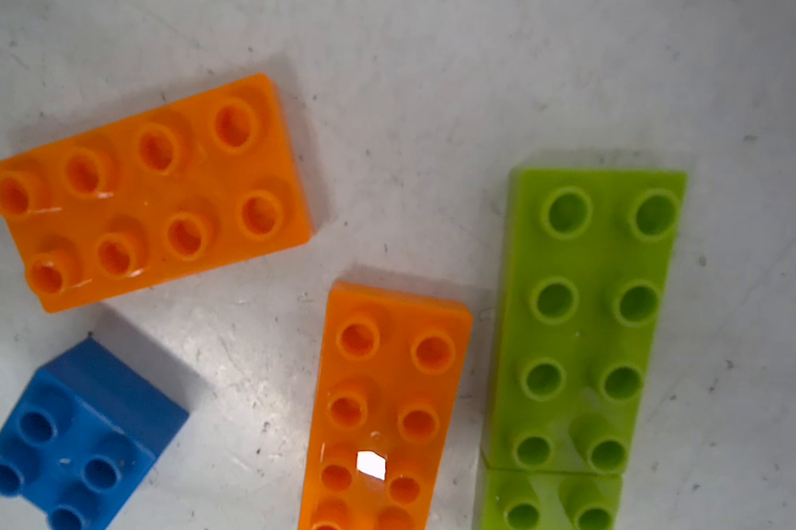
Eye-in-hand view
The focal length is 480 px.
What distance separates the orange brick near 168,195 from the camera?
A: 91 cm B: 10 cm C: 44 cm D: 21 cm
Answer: B
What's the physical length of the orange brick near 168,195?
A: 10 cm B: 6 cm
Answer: B
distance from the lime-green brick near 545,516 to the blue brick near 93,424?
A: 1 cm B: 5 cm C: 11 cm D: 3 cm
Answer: C
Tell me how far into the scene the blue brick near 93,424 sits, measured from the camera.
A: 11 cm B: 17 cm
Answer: A
